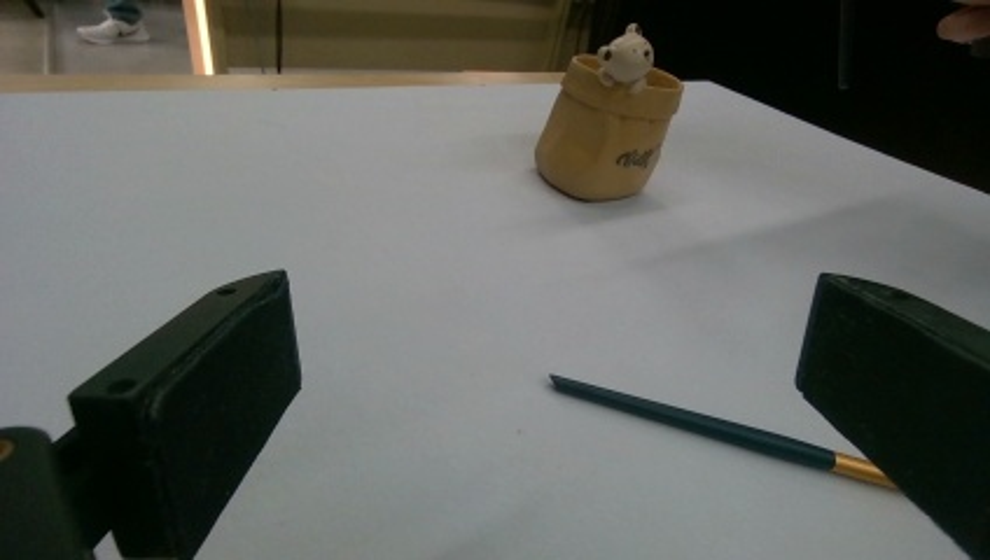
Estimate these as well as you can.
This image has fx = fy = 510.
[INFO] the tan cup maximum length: 100 mm
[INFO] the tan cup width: 71 mm
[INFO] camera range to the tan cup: 307 mm
